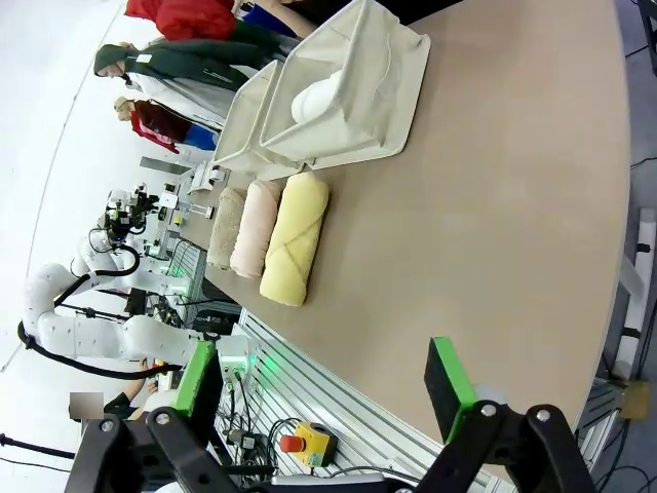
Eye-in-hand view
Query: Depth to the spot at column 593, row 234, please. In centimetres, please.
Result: 26.8
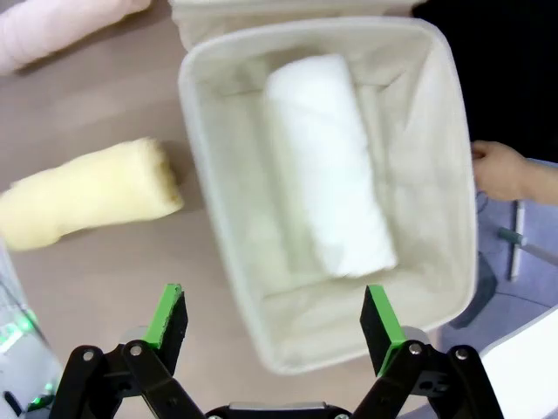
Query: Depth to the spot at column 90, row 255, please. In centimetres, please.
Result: 33.3
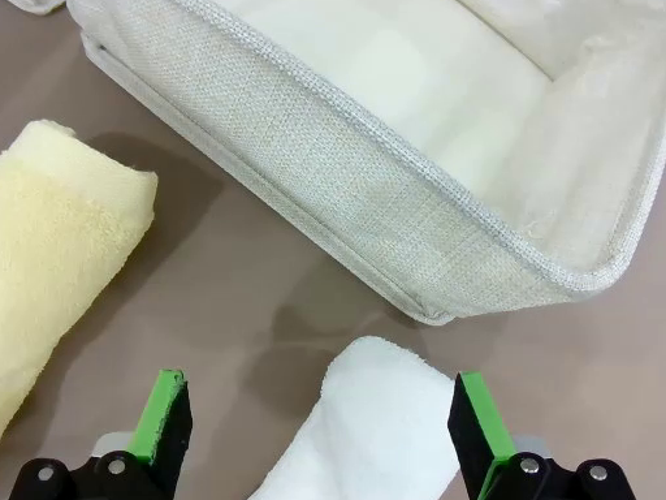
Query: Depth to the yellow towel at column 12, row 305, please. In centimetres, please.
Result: 16.1
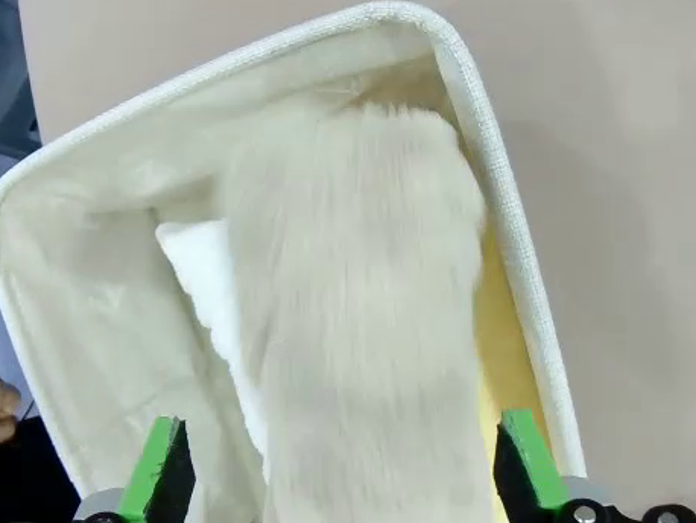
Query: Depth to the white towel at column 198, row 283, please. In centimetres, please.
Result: 26.5
